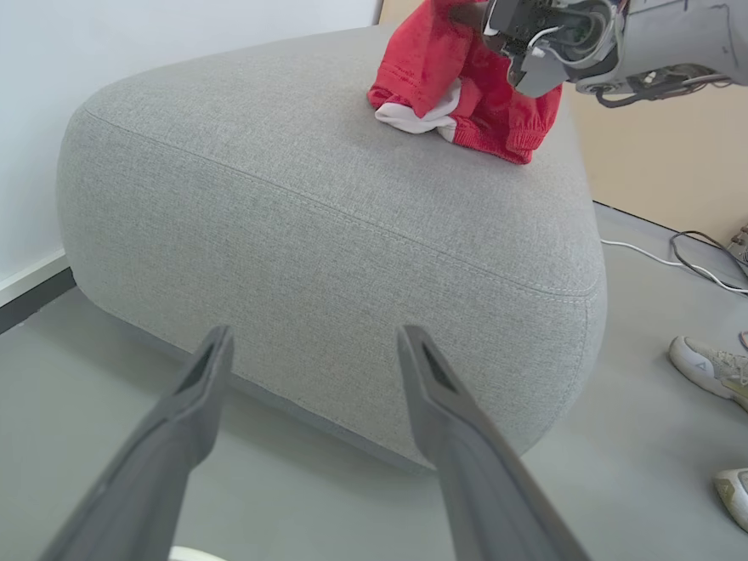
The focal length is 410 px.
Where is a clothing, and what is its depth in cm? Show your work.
Position in the image: (442, 90)
Edge pixels: (387, 44), (556, 113)
Apparent size = √((556 − 387)² + (113 − 44)²) = 183 px
Real size ≈ 16.4 cm
Distance = focal length × real size / apparent size = 410 × 16.4 / 183 = 36.7 cm
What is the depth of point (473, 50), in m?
0.345
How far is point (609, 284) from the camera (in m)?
0.960
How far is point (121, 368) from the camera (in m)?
0.550
